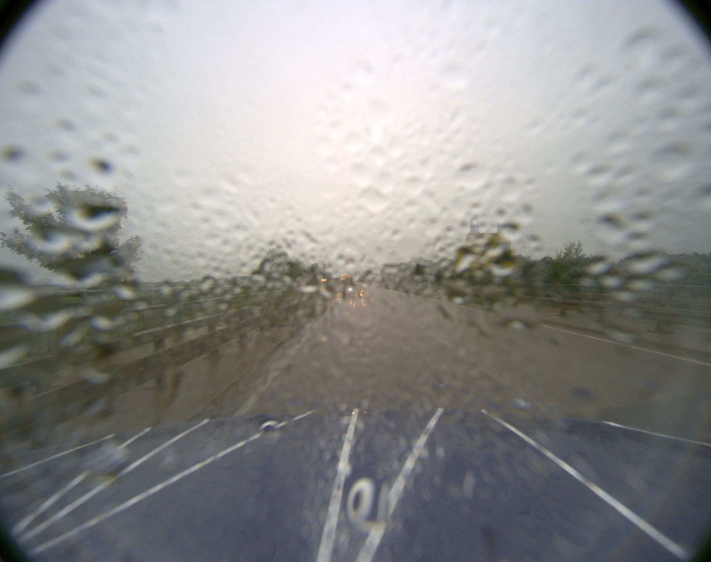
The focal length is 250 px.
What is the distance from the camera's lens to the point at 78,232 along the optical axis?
8.80m

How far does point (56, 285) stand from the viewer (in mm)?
9818

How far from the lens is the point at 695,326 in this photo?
5.04 meters

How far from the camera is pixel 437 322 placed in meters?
9.57

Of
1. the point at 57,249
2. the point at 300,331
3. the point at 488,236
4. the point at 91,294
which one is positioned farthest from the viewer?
the point at 488,236

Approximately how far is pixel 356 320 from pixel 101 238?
11.0 metres

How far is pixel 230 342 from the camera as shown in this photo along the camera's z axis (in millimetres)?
5028

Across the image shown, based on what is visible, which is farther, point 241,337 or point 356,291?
point 356,291

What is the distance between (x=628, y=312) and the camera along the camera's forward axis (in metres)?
6.21

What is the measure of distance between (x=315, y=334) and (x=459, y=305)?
10.1 meters

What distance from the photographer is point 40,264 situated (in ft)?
31.3

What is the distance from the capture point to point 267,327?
23.0 ft

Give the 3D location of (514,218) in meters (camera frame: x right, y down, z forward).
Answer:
(10.00, -4.16, 15.87)

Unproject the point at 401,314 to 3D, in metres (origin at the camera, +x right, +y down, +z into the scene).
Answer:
(2.16, 1.50, 12.23)

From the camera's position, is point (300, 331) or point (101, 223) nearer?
point (300, 331)

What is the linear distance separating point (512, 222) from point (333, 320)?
1360 centimetres

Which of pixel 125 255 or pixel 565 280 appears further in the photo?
pixel 565 280

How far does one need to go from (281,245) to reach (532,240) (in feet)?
82.5

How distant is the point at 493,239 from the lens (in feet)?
54.8

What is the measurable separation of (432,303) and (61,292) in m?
18.5

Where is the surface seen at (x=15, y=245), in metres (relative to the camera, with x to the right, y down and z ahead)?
(-12.62, -1.40, 9.22)

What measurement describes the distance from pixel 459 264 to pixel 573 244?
8908mm

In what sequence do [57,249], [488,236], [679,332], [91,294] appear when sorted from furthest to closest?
[488,236] → [91,294] → [57,249] → [679,332]
